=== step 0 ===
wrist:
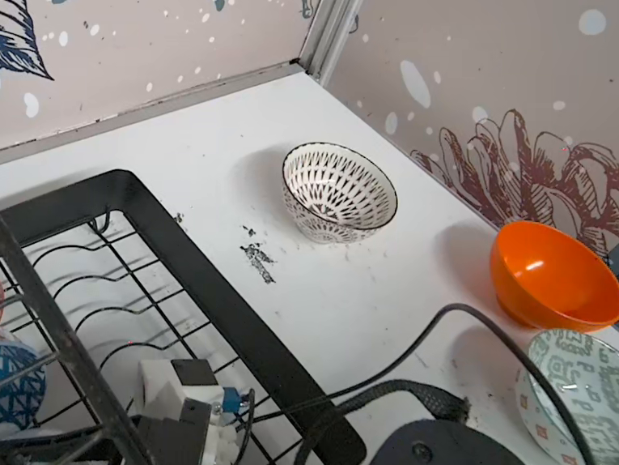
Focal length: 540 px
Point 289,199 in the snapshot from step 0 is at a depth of 54.9 cm.
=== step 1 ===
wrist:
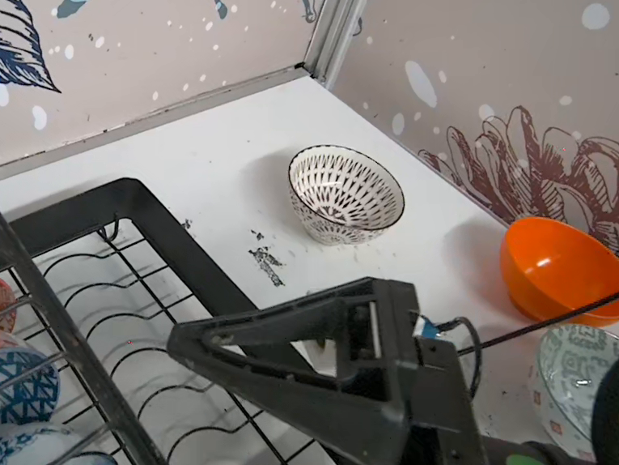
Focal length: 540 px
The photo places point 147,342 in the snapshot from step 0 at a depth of 42.0 cm.
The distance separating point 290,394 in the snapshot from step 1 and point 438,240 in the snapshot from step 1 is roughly 50.4 cm.
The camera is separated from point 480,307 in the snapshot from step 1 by 61.5 cm.
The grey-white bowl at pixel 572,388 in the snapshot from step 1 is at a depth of 54.3 cm.
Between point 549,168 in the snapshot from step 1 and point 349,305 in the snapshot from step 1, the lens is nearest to point 349,305 in the snapshot from step 1.
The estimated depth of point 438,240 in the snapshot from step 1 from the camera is 66.4 cm.
